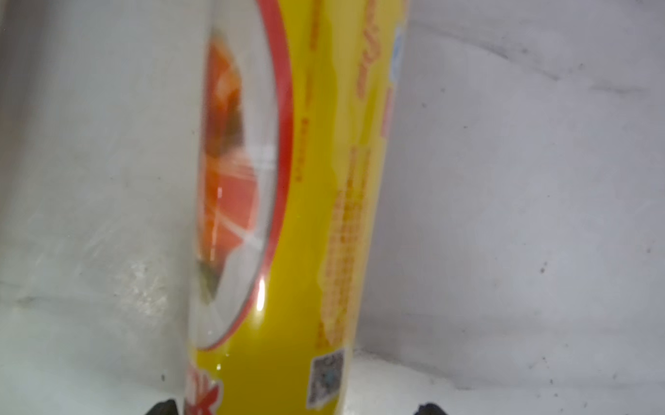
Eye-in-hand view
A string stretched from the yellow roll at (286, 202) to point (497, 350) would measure 9.7 cm.
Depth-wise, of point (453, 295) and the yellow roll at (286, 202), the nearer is the yellow roll at (286, 202).
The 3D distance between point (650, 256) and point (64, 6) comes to 18.7 cm.
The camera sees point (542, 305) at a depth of 11.5 cm.
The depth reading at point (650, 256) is 12.0 cm.
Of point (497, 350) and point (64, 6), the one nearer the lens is point (64, 6).
